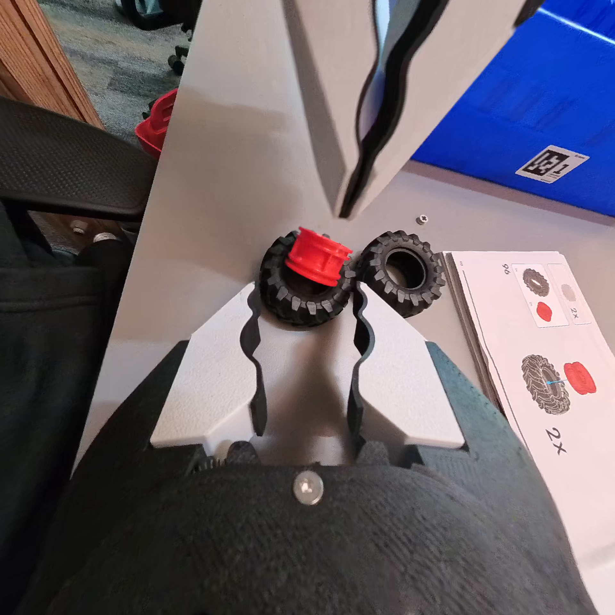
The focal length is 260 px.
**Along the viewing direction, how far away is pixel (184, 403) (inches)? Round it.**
I'd estimate 3 in.

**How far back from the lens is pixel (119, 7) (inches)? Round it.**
Somewhere near 49 in.

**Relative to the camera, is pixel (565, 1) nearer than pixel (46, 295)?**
No.

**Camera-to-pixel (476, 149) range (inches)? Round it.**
Depth: 8 in.

